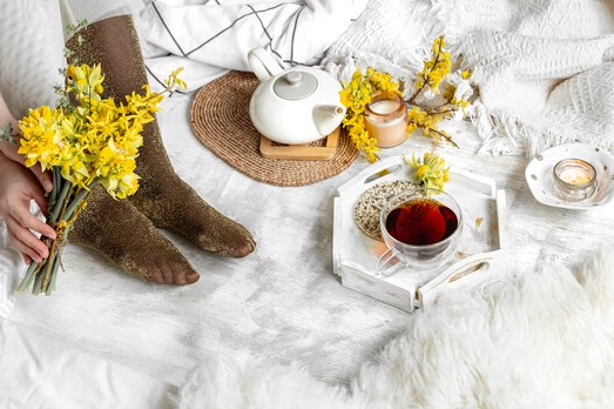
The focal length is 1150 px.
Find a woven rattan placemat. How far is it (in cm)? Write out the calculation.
Pixel: (245, 141)
Endpoints: (195, 100), (325, 179)
Apparent span = √((325 − 195)² + (179 − 100)²) = 152 px
True span ≈ 27.4 cm
Depth = focal length × true span ÷ apparent span = 1150 × 27.4 ÷ 152 = 207.3 cm
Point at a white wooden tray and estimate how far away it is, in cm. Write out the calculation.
Pixel: (412, 279)
Endpoints: (332, 253), (504, 222)
Apparent span = √((504 − 332)² + (253 − 222)²) = 175 px
True span ≈ 27.8 cm
Depth = focal length × true span ÷ apparent span = 1150 × 27.8 ÷ 175 = 182.7 cm
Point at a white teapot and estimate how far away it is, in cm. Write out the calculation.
Pixel: (294, 101)
Endpoints: (248, 60), (336, 127)
Apparent span = √((336 − 248)² + (127 − 60)²) = 111 px
True span ≈ 18.7 cm
Depth = focal length × true span ÷ apparent span = 1150 × 18.7 ÷ 111 = 193.7 cm
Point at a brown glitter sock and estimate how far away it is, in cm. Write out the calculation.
Pixel: (154, 156)
Endpoints: (93, 25), (217, 253)
Apparent span = √((217 − 93)² + (253 − 25)²) = 260 px
True span ≈ 43.2 cm
Depth = focal length × true span ÷ apparent span = 1150 × 43.2 ÷ 260 = 191.1 cm
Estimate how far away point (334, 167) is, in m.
1.997
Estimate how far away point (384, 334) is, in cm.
177.1
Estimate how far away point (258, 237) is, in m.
1.918
